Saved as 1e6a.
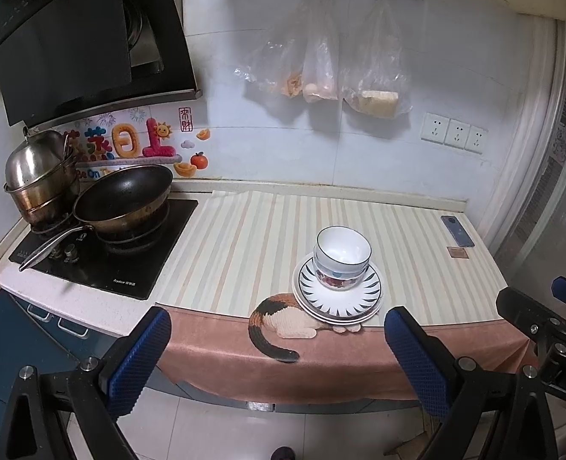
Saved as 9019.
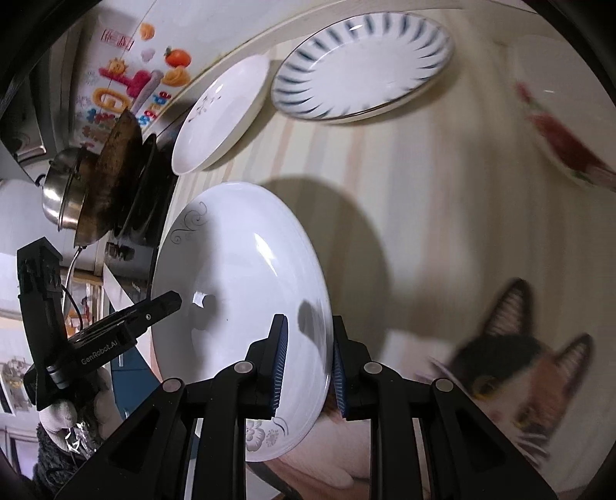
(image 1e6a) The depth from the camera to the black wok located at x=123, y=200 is 70.3 cm.
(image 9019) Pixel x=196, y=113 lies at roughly 31.7 cm from the camera.
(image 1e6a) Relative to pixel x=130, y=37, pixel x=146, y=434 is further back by 36.0 cm.
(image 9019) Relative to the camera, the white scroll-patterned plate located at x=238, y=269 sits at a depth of 17.4 cm.
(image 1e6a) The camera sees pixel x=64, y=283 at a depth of 52.7 cm.
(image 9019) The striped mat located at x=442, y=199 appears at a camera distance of 12.7 cm.
